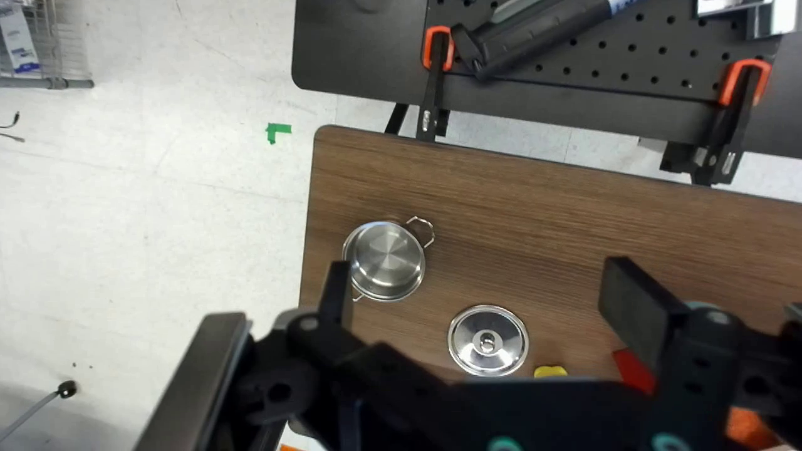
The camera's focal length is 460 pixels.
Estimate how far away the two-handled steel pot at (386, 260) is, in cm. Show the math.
Physical span ~ 10.1 cm
Edges: (384, 221), (384, 302)
Span in the image = 302 - 221 = 81 px
Distance from the camera = focal length * physical span / span in the image = 460 * 10.1 / 81 = 57.4 cm
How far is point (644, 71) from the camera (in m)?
0.445
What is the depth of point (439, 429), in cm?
7.2
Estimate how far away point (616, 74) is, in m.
0.450
